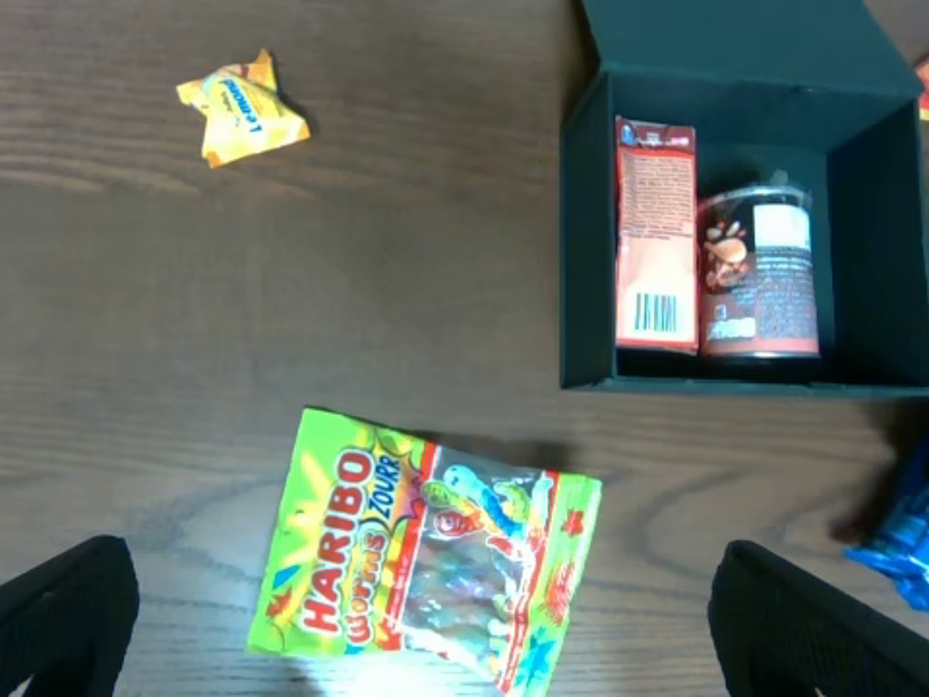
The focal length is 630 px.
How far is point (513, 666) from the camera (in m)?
0.360
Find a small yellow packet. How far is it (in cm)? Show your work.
Position in the image: (252, 126)
Edge pixels: (224, 66), (260, 152)
Span in pixels = sqrt((260 - 224)**2 + (152 - 66)**2) = 93 px
Real span ~ 5.9 cm
Distance from the camera = focal length * real span / span in pixels = 630 * 5.9 / 93 = 40.0 cm
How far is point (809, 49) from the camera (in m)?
0.385
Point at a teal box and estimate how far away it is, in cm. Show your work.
Position in the image: (782, 74)
Edge pixels: (562, 198), (924, 198)
Span in pixels = 924 - 562 = 362 px
Real span ~ 21.4 cm
Distance from the camera = focal length * real span / span in pixels = 630 * 21.4 / 362 = 37.2 cm
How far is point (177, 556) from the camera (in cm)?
38.2
